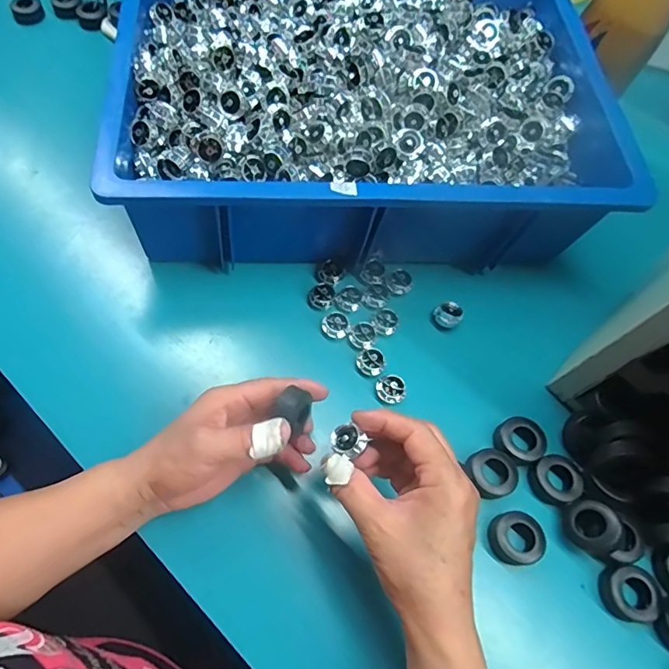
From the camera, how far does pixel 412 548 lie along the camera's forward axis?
10.86 inches

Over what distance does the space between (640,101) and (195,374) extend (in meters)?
0.67

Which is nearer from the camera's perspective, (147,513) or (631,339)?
(147,513)

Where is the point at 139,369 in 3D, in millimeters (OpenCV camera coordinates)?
(-176, 32, 403)

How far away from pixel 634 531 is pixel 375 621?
21.4 centimetres

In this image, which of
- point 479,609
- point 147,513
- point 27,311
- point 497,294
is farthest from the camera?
point 497,294

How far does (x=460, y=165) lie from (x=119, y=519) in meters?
0.41

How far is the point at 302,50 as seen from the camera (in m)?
0.46

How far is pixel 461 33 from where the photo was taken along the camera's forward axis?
0.51 meters

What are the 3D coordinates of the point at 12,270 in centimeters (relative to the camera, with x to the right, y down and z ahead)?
(-31.6, -6.3, 42.9)

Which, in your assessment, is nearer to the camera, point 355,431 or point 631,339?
point 355,431

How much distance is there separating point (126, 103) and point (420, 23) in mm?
310

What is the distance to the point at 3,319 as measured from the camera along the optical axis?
409 millimetres

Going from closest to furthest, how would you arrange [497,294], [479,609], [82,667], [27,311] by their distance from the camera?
[82,667] → [479,609] → [27,311] → [497,294]

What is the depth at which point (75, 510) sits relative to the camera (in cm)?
29.4

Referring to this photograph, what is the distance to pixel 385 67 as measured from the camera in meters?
0.46

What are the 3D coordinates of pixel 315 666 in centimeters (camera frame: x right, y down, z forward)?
(-1.5, 23.5, 32.9)

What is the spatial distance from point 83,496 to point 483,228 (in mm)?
380

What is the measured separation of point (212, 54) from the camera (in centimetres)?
42.3

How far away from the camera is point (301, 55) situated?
0.46m

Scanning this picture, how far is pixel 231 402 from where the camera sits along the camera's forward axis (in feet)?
1.09

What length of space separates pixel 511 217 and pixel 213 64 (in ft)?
0.96

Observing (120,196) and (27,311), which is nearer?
(120,196)
